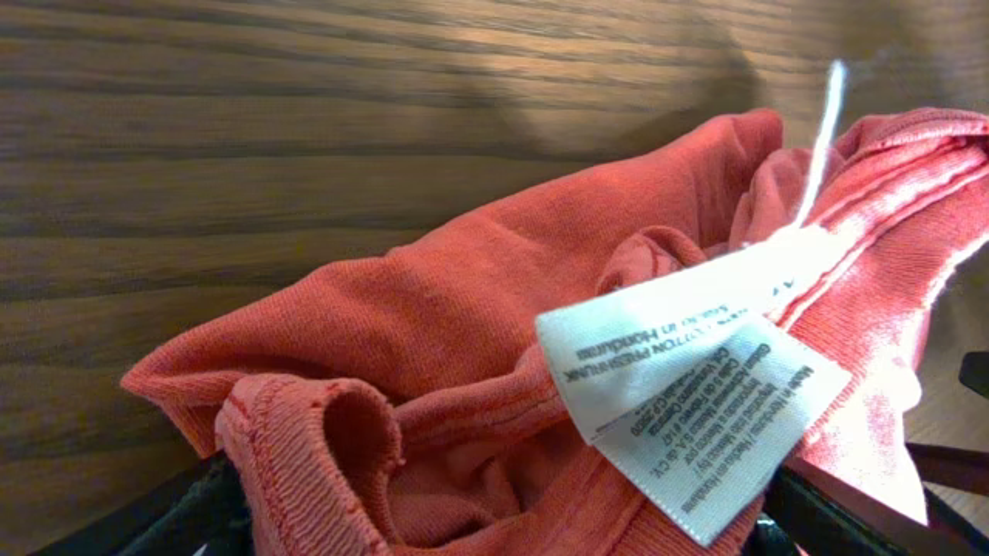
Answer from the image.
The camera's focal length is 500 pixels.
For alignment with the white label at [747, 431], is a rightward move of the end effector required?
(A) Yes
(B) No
(A)
